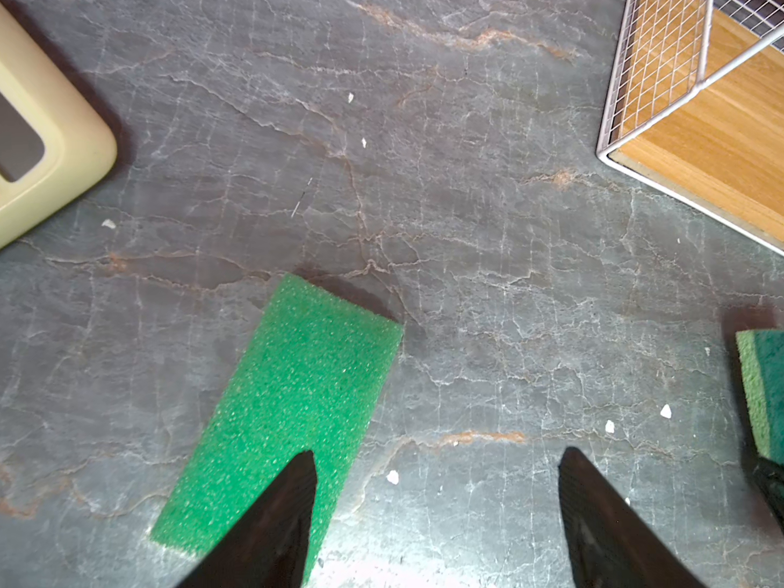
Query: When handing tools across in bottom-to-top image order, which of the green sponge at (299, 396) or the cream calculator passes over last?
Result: The cream calculator
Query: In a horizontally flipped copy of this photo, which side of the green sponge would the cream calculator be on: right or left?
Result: Right
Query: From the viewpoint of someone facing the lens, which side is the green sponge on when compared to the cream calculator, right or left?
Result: Left
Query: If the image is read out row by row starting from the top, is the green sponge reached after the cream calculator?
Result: Yes
